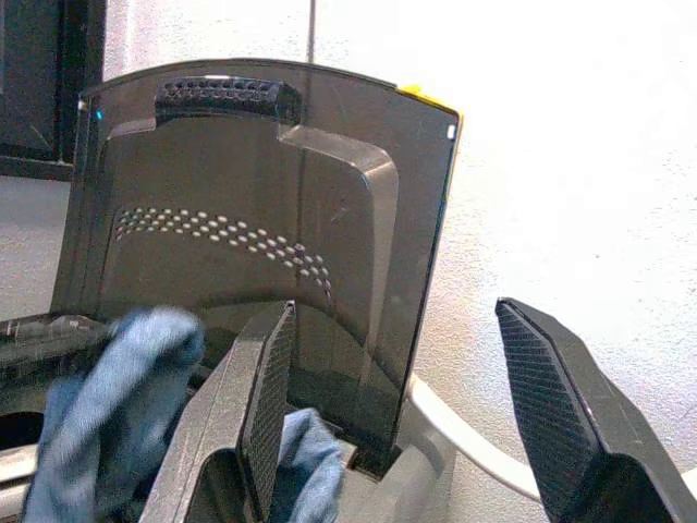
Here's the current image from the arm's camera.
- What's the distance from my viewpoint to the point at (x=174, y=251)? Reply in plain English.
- From the viewpoint of this photo, the point at (x=174, y=251) is 426 mm away.
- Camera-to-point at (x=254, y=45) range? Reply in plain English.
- From the viewpoint of this photo, the point at (x=254, y=45) is 549 mm away.
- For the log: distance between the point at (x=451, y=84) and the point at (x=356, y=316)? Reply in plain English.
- The point at (x=356, y=316) lies at a distance from the point at (x=451, y=84) of about 266 mm.
